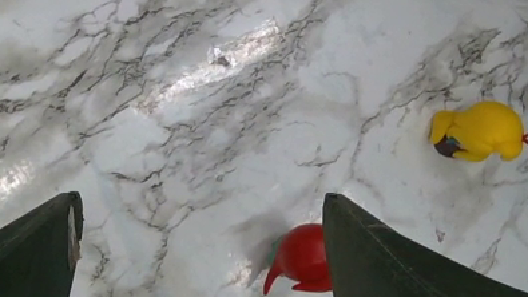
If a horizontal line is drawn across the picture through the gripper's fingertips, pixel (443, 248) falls below it.
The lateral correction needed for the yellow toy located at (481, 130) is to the right.
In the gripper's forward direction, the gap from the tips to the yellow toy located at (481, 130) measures 0.120 m.
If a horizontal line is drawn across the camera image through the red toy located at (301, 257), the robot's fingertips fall above it.
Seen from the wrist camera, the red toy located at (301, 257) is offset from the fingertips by 0.047 m to the right.
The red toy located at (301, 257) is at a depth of 0.272 m.
